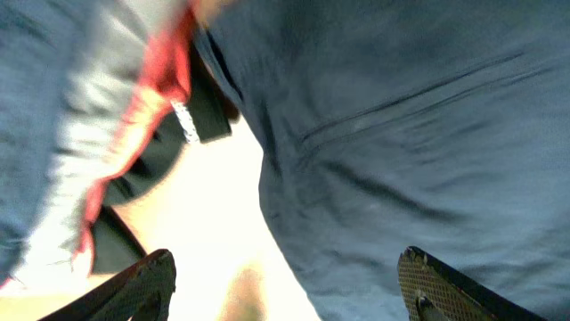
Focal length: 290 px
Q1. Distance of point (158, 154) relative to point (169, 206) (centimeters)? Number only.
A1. 5.7

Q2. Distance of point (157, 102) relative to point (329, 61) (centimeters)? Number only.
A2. 10.7

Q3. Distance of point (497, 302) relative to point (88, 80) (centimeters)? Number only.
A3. 18.6

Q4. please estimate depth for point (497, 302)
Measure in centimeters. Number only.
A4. 6.2

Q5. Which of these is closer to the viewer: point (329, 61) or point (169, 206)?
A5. point (329, 61)

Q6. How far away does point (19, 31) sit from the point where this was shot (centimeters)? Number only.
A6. 14.4

